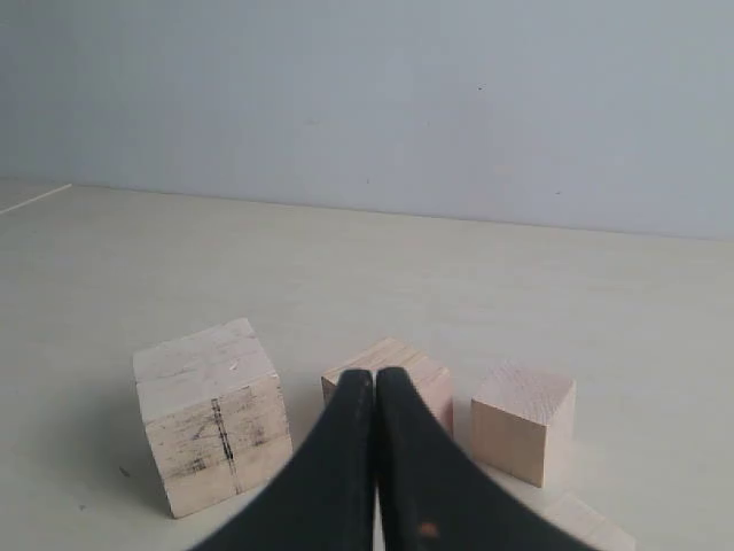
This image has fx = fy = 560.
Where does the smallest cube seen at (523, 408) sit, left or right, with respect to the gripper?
right
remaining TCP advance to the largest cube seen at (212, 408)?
approx. 17.6 cm
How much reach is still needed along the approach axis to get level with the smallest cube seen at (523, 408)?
approx. 18.1 cm
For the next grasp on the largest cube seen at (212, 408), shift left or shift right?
left
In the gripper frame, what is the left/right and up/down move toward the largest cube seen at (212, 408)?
left: 8.7 cm, down: 12.5 cm
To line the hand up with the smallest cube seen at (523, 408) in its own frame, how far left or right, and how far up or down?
right: 9.4 cm, down: 12.9 cm
